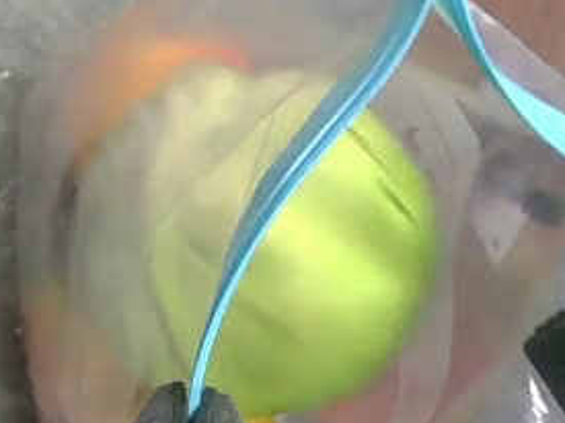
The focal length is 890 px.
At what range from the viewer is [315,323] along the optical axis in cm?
21.7

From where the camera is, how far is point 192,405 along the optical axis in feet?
0.419

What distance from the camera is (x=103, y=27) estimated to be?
375 mm

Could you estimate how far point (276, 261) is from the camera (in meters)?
0.211
